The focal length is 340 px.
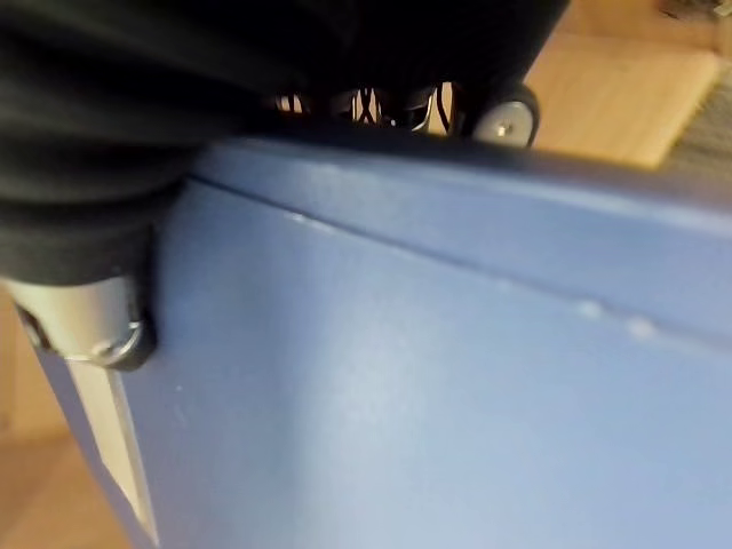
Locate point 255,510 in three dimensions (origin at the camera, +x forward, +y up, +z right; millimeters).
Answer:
(139, -89, -40)

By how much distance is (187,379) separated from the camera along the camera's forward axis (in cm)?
10.6

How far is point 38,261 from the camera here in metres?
0.067

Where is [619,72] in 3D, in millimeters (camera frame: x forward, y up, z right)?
(493, 310, 380)

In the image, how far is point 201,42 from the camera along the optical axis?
50 millimetres

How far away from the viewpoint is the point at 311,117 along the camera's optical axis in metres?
0.071

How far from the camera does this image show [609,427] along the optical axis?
0.197 ft

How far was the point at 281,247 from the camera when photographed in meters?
0.067

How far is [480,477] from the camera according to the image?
0.269 feet

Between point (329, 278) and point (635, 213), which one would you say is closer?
point (635, 213)

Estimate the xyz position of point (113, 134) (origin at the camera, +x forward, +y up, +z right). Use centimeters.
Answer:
(5.5, 2.4, -3.8)

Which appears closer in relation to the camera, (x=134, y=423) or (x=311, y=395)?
(x=311, y=395)

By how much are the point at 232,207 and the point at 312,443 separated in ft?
0.200

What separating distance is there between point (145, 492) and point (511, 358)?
0.546 ft

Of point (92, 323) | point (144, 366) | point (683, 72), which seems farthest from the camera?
point (683, 72)

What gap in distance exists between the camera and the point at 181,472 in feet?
0.467

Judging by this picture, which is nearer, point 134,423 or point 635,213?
point 635,213

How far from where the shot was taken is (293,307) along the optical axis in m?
0.074

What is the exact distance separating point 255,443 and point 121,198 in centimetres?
7.2

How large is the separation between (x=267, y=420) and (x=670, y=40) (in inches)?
25.04

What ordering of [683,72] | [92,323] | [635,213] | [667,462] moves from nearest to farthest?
[635,213] < [667,462] < [92,323] < [683,72]

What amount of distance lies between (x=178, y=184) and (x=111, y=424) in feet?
0.386
